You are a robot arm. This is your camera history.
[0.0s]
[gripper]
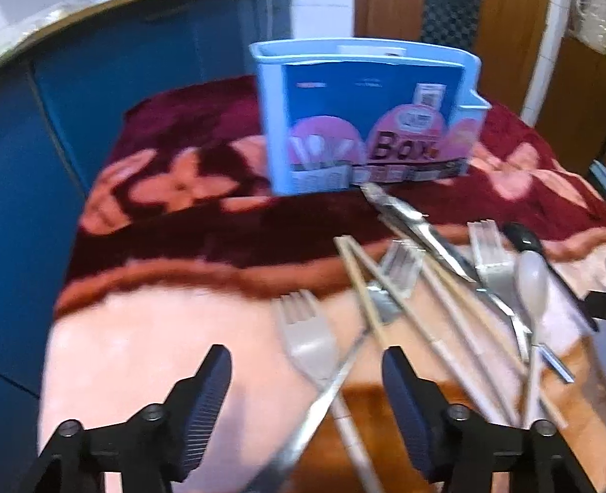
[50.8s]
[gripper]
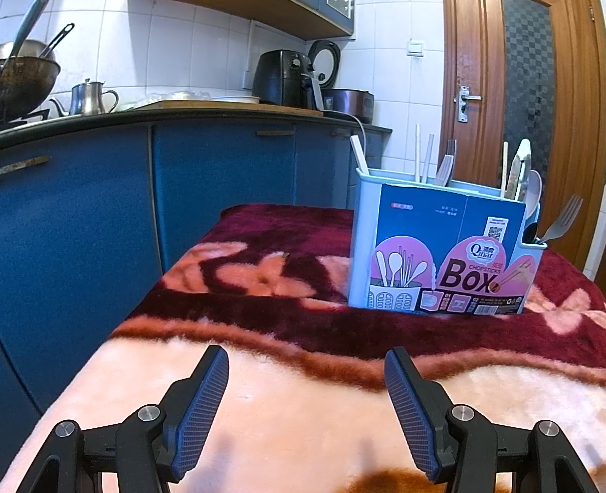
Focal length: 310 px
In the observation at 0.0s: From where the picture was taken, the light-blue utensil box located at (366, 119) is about 19.1 cm away.
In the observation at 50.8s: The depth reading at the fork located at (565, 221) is 21.6 cm.
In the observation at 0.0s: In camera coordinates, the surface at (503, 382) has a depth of 13.4 cm.
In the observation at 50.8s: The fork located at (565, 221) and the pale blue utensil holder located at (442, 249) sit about 14.6 cm from each other.
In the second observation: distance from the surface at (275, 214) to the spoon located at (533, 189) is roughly 38.3 cm
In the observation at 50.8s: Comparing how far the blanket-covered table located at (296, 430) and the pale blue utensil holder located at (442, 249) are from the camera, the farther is the pale blue utensil holder.
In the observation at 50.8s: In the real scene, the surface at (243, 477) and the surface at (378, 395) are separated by 8.9 cm, point to point.
